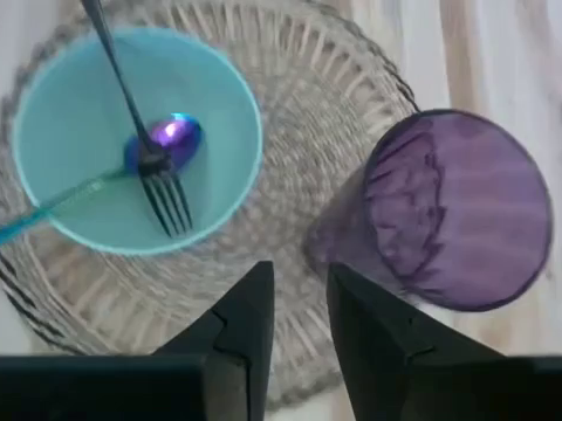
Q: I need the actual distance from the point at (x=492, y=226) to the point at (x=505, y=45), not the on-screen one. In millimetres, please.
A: It comes to 321 millimetres.
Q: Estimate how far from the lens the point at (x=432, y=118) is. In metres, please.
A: Its depth is about 0.17 metres.
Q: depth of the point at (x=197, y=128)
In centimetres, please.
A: Depth: 30 centimetres.
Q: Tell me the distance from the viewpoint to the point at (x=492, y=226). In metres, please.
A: Around 0.19 metres.
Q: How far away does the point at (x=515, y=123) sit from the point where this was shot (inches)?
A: About 15 inches from the camera.
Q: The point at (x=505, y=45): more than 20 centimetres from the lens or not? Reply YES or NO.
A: YES
